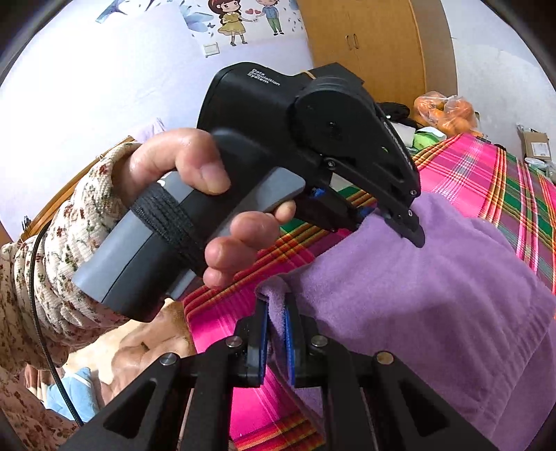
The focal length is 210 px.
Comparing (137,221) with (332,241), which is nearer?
(137,221)

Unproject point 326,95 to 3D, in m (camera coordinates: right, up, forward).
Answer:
(0.024, 0.071, 0.082)

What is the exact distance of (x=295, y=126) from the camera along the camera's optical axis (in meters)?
0.10

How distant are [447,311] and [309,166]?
0.14 metres

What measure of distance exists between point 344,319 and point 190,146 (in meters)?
0.13

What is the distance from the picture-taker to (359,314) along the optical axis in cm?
13.1

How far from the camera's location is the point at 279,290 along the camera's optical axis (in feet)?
0.42

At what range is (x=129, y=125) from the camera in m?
0.81

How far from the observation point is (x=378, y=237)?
6.69 inches

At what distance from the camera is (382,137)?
9.8 centimetres

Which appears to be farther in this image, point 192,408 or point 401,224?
point 401,224

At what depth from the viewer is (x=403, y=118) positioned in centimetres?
59.9

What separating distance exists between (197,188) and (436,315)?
0.17 m

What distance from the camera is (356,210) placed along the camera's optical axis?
186 mm

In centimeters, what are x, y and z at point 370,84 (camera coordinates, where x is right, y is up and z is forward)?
(51.2, 86.0, 82.2)

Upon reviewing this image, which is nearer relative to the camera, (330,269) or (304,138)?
(304,138)

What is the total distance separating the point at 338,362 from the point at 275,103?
11.5 cm

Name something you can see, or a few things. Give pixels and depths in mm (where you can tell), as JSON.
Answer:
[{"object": "floral sleeve", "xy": [63, 250]}, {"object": "garment", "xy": [434, 298], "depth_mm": 127}]
